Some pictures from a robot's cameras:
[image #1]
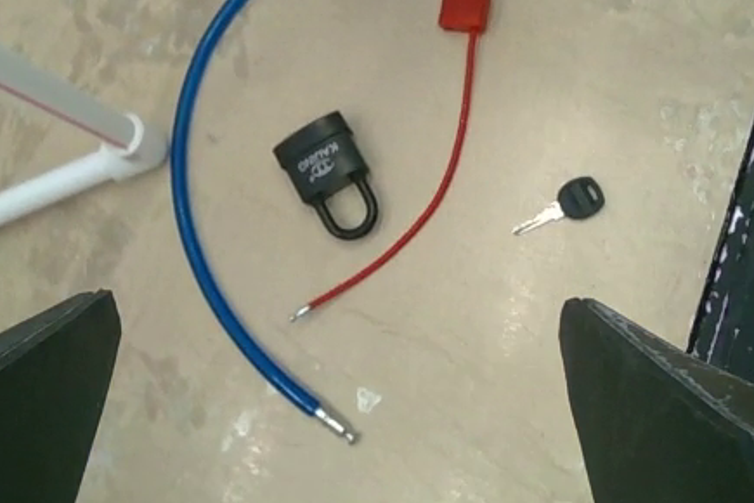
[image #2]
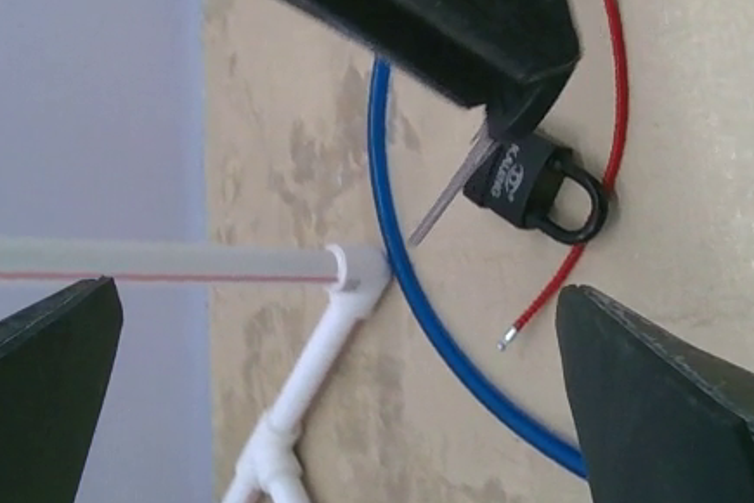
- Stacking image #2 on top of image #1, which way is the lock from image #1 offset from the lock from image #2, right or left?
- left
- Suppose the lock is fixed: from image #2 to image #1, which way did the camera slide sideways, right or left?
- right
